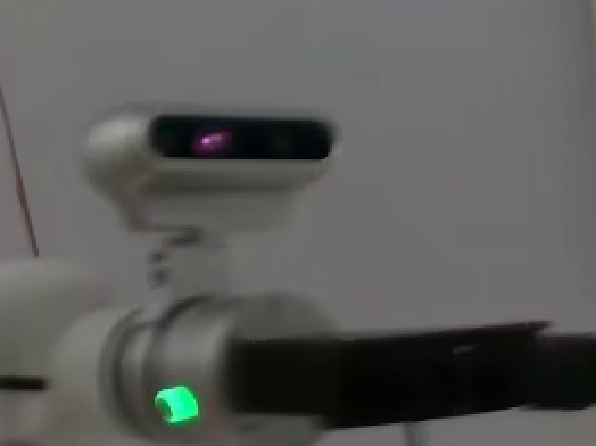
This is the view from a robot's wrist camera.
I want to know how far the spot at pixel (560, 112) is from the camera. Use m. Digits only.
0.955
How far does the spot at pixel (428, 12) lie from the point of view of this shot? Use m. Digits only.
0.927
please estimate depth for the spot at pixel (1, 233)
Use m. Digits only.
0.858
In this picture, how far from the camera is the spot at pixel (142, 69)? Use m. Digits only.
0.878
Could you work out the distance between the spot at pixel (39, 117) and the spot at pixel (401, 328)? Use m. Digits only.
0.277
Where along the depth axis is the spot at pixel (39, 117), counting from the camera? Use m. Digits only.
0.862
